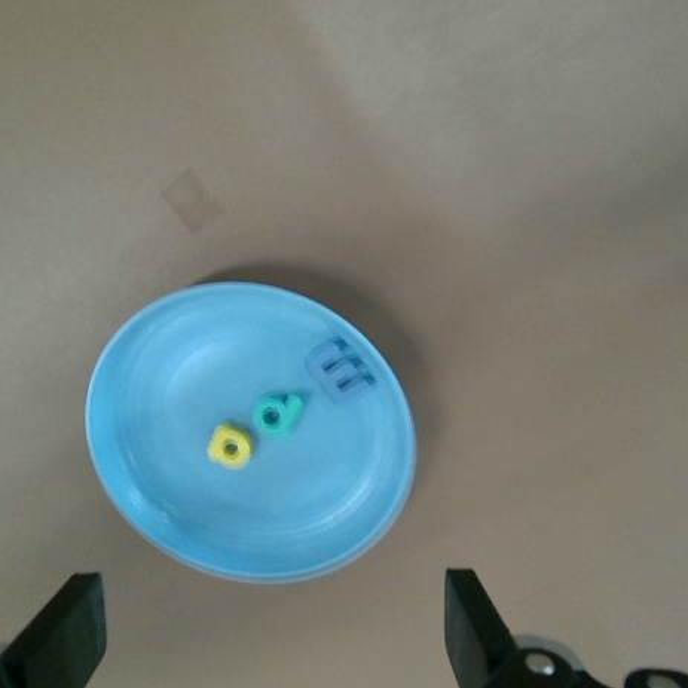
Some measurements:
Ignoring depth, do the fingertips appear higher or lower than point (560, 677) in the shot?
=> Higher
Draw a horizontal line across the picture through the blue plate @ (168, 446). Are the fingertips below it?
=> Yes
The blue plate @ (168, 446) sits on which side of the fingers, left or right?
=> Left
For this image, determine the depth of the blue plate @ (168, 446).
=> 0.368 meters
